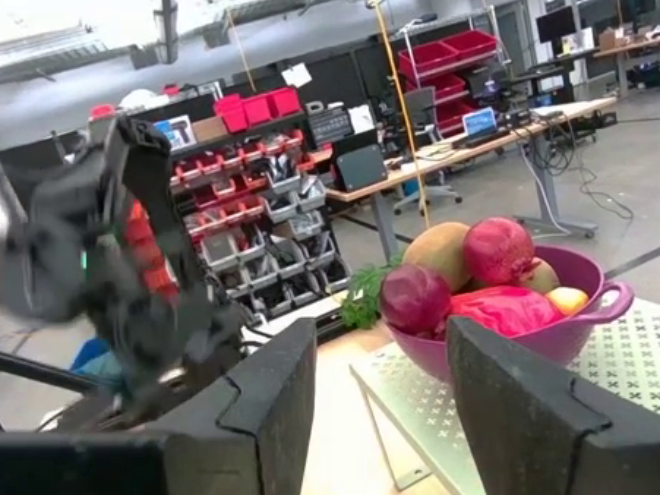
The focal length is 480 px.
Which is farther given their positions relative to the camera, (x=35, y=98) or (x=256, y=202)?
(x=35, y=98)

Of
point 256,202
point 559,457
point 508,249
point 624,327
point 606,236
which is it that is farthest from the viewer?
point 606,236

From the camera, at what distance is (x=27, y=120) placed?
4.791 m

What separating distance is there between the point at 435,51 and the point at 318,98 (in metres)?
1.296

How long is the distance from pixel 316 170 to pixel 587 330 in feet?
7.815

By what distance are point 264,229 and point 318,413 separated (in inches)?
74.11

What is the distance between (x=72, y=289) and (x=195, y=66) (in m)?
5.210

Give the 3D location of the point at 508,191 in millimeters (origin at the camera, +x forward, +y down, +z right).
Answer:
(4154, -494, 1573)

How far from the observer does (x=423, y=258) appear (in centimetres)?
35.0

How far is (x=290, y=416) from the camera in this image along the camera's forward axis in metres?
0.075

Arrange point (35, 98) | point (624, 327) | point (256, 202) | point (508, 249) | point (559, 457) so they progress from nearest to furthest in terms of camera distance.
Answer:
point (559, 457)
point (508, 249)
point (624, 327)
point (256, 202)
point (35, 98)

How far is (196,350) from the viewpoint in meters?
0.435

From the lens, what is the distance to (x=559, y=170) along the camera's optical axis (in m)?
4.034

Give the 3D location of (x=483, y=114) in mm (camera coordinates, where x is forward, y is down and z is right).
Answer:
(2715, -759, 883)

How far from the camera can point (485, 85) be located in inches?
179.39

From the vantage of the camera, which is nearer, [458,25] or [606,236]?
[606,236]

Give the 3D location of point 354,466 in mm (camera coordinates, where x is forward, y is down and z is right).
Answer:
(520, 243, 28)

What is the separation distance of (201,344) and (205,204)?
2038mm

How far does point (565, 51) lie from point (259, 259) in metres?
4.361

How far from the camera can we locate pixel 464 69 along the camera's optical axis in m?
4.888

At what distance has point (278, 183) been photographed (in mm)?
2368

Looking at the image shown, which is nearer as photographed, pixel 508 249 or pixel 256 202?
pixel 508 249

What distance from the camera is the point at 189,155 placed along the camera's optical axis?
2.312 meters
